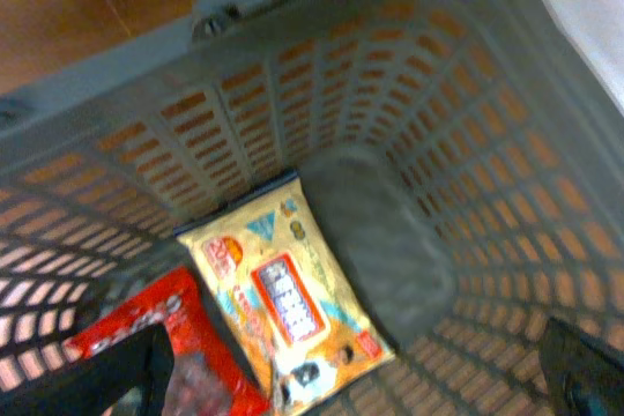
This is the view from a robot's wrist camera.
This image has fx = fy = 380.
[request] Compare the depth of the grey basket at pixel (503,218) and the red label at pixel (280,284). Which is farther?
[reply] The more distant is the red label.
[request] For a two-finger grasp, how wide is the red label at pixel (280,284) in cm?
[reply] Best guess: 3.9 centimeters.
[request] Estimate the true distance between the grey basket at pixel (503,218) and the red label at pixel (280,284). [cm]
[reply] I get 21.5 centimeters.
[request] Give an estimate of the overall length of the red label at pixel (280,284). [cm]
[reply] close to 8.3 centimeters
